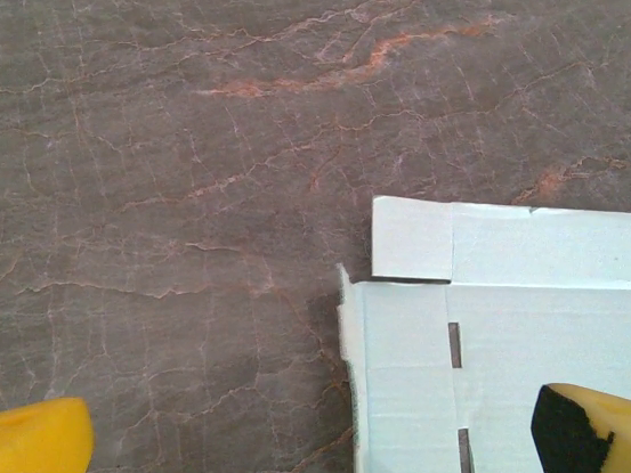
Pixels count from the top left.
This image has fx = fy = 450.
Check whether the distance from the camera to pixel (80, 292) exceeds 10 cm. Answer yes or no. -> yes
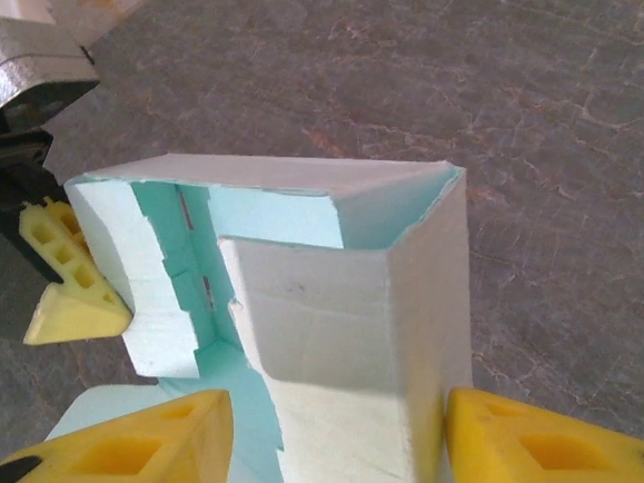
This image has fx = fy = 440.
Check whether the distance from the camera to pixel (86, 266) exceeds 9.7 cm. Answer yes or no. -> yes
